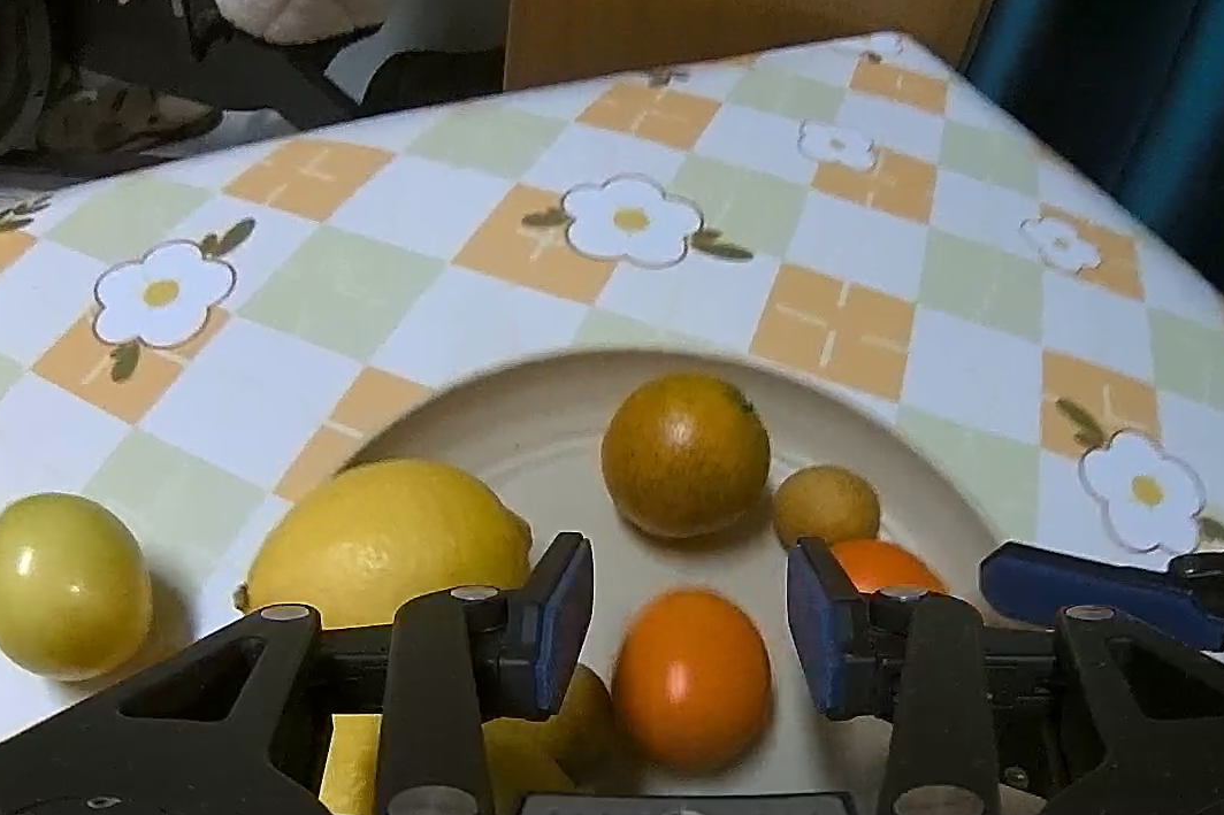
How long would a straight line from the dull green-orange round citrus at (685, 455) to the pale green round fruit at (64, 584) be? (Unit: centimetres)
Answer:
That's roughly 15.2 centimetres.
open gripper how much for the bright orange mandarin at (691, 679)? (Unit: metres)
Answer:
0.035 metres, roughly.
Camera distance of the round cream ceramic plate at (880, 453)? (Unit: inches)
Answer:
9.4 inches from the camera.
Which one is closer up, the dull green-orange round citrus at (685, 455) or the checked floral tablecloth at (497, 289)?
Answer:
Pretty sure it's the dull green-orange round citrus.
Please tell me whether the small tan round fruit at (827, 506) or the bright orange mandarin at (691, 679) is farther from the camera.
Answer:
The small tan round fruit, I'd say.
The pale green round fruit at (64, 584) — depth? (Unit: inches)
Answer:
It's 6.0 inches away.
